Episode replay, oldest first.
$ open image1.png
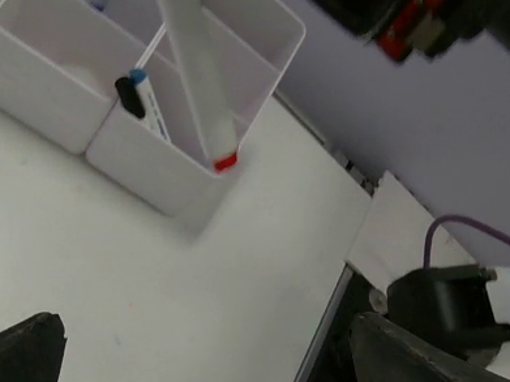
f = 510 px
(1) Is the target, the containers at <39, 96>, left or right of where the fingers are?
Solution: left
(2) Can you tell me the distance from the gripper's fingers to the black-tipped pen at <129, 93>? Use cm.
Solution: 24.8 centimetres
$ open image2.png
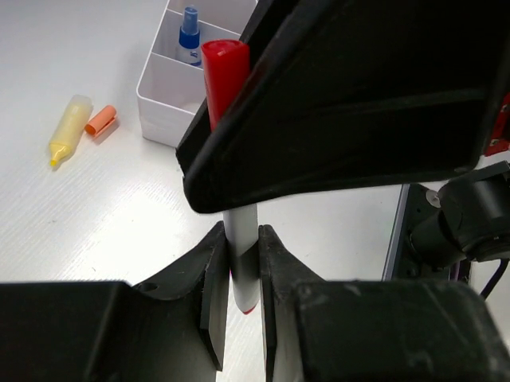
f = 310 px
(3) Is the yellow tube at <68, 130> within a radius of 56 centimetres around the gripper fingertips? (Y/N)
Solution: Y
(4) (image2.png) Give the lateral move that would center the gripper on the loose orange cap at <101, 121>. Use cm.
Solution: left: 17.4 centimetres
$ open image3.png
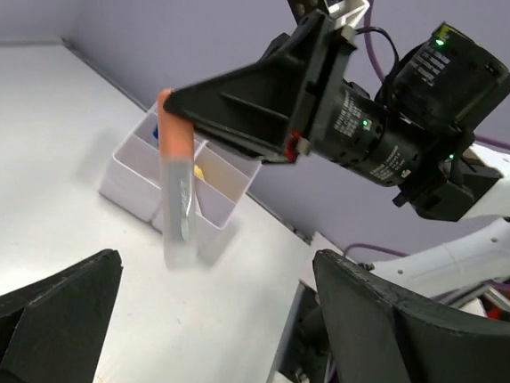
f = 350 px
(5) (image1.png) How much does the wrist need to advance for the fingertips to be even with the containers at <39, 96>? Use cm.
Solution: 24.2 centimetres
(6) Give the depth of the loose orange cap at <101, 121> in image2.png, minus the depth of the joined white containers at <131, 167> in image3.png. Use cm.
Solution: -16.0 centimetres
